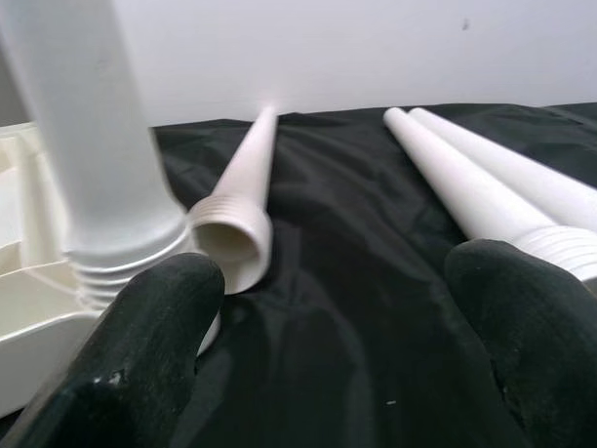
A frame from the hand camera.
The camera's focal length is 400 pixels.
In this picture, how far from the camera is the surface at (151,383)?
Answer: 64 millimeters
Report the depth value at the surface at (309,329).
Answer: 211 millimeters
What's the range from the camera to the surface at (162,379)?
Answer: 67 millimeters
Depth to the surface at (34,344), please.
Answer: 177 millimeters
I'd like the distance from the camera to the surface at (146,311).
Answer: 68 millimeters
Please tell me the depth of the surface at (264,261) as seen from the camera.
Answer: 246 millimeters
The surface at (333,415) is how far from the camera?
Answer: 164 millimeters
